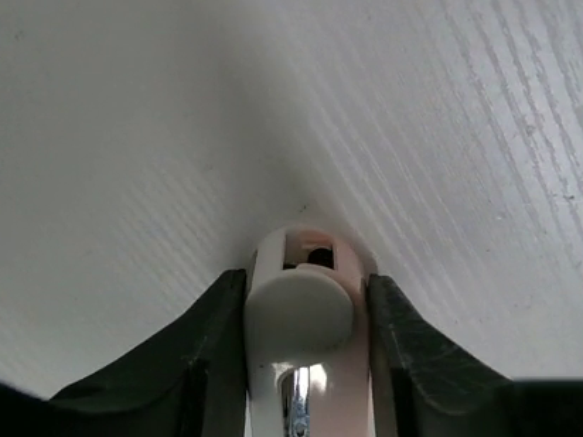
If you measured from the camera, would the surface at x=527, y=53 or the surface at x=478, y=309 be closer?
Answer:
surface at x=527, y=53
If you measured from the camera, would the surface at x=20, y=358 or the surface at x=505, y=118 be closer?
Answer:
surface at x=505, y=118
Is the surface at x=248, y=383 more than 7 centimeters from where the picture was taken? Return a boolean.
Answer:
True
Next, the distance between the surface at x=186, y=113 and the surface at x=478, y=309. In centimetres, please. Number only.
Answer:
9.3
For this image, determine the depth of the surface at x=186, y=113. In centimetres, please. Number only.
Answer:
13.2
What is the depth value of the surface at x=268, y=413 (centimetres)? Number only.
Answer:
13.0
